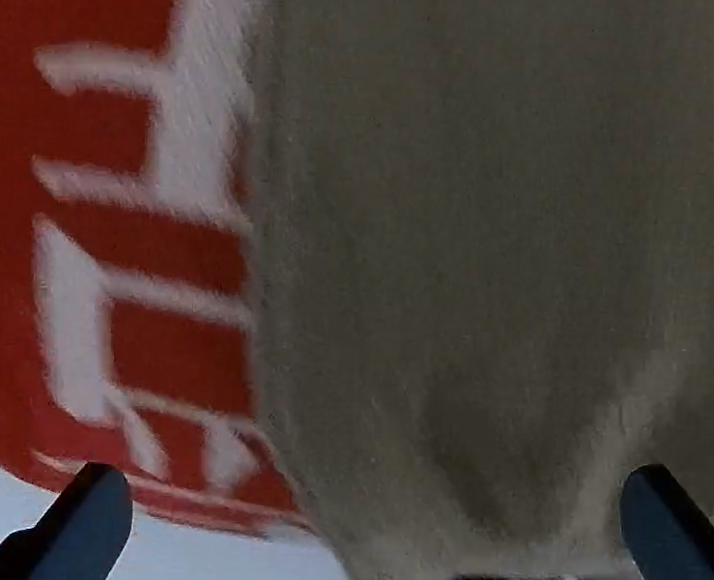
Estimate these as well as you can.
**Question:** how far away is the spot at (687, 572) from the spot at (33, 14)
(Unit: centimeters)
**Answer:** 17.4 centimetres

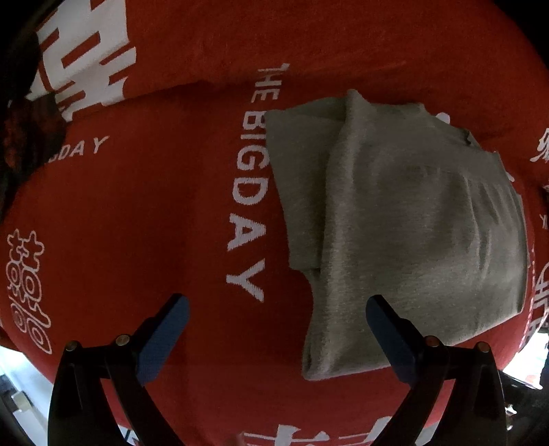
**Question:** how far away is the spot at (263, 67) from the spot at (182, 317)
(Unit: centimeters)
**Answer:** 23.8 centimetres

